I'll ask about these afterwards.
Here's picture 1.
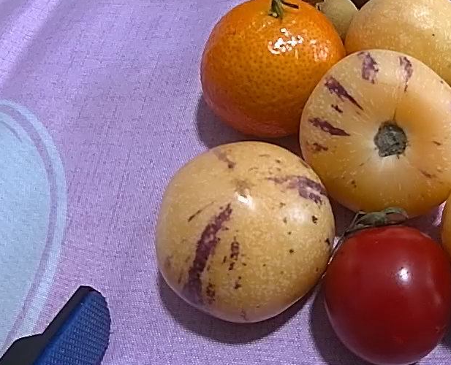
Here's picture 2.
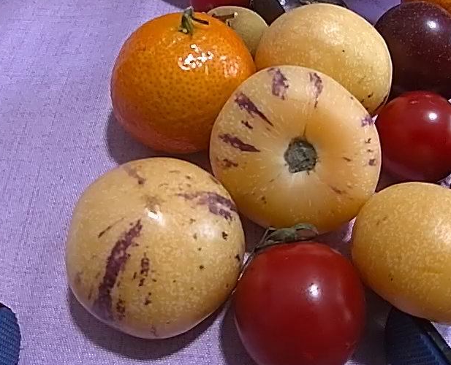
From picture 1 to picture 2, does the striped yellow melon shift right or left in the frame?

left

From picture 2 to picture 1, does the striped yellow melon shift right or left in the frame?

right

